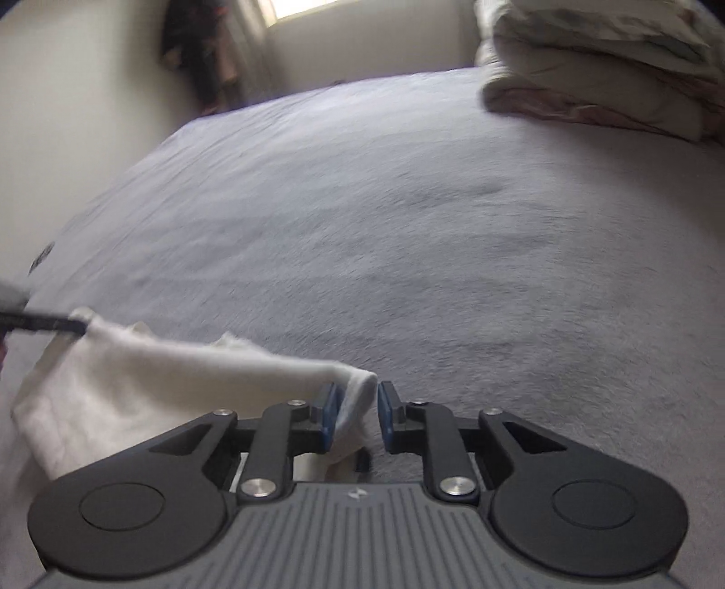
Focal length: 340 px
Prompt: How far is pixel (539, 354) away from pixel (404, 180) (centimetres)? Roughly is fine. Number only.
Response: 27

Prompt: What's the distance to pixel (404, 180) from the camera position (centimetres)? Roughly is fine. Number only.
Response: 37

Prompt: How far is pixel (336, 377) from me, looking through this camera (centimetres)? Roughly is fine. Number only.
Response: 14

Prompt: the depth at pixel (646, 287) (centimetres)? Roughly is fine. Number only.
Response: 18

